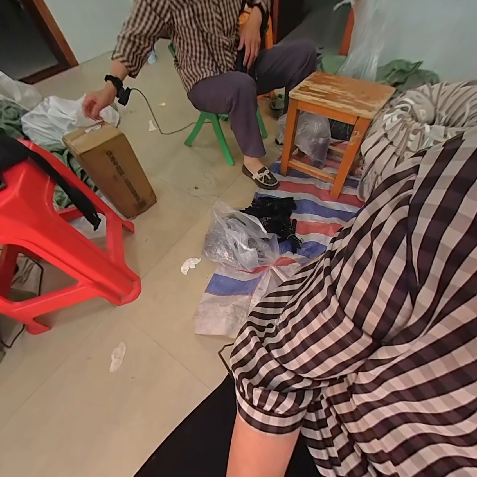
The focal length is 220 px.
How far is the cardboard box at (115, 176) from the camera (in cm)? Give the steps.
Opposite edges: (81, 128), (144, 212)
Actual span: about 44.7 cm
Span in the image = sqrt((144 - 81)^2 + (212 - 128)^2) = 105 px
Distance = focal length * actual span / span in the image = 220 * 44.7 / 105 = 93.7 cm
